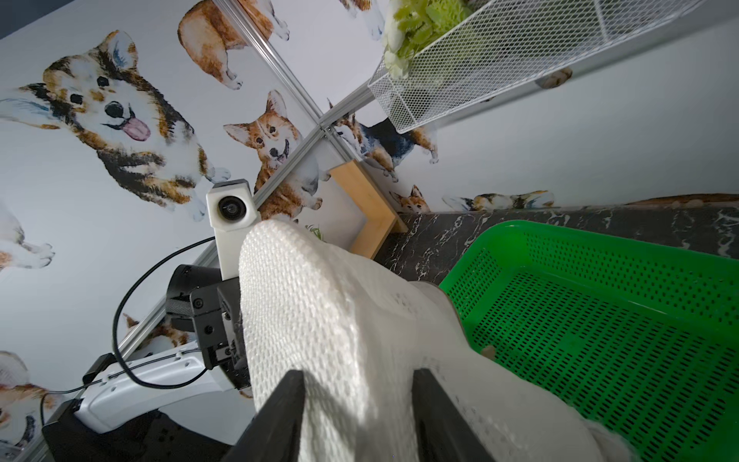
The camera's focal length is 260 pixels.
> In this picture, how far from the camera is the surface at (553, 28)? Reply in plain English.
From the lens, the surface at (553, 28) is about 29.7 cm away.
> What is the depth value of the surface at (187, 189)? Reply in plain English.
Measured from the camera, the surface at (187, 189) is 68.0 cm away.
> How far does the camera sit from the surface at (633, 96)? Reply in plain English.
As far as I can tell, the surface at (633, 96) is 39.3 cm from the camera.
